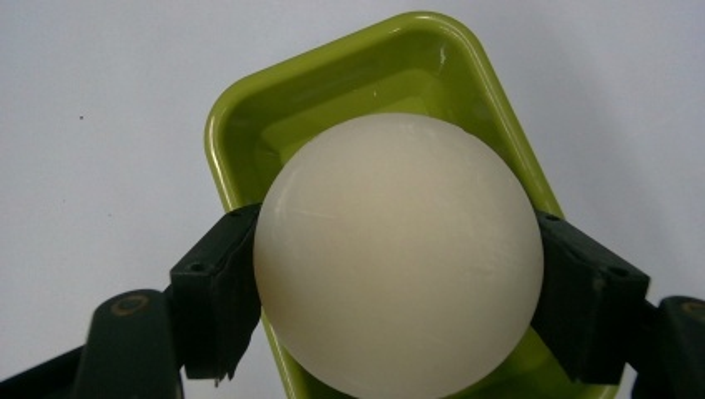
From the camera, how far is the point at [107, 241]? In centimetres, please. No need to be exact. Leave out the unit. 15
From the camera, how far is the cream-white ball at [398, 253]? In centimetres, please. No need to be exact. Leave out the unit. 7
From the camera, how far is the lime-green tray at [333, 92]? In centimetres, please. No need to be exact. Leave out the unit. 13
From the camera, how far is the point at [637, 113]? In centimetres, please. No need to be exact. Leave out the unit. 14
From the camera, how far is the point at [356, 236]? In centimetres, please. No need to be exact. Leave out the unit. 7
